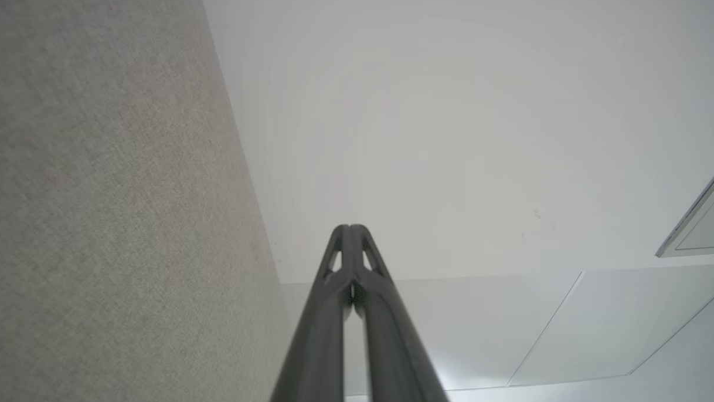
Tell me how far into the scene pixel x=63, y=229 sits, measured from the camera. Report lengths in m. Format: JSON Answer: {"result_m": 0.135}
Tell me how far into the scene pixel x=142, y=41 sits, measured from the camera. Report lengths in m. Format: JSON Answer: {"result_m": 0.184}
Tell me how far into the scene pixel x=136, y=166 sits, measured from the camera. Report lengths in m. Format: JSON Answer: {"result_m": 0.181}
